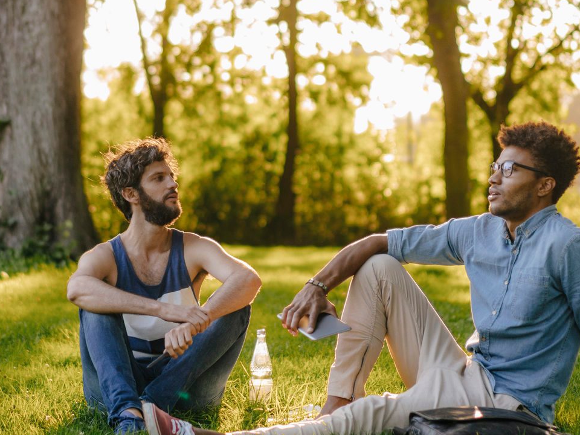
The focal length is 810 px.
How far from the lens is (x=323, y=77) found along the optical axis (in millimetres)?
26466

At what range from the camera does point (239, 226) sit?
26.0 meters

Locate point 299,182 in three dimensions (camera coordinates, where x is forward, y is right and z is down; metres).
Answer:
(26.84, 0.31, -1.15)

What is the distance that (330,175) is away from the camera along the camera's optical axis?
2673 centimetres

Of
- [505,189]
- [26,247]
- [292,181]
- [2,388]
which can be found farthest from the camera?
[292,181]

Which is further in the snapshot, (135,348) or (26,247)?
(26,247)

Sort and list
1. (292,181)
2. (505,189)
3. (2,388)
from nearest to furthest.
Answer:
1. (505,189)
2. (2,388)
3. (292,181)

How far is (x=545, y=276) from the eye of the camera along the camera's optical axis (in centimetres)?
413

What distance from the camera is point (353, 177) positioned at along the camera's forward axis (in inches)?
1077

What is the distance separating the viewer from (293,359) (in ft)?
21.4

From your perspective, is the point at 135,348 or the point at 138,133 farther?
the point at 138,133

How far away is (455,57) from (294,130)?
724cm

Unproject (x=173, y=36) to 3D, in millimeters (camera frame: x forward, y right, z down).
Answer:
(25360, -3682, -5693)

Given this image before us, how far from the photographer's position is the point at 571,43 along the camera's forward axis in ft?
81.9

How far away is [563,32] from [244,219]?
1143cm

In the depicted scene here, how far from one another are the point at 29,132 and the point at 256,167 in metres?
15.4

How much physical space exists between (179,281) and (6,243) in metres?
7.41

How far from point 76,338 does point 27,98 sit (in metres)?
5.50

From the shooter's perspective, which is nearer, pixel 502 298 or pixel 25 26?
pixel 502 298

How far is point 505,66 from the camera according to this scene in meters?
26.1

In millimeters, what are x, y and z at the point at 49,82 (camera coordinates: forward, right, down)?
(11484, -3450, -1935)

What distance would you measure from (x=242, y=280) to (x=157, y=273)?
1.95 feet

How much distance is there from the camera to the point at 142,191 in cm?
493
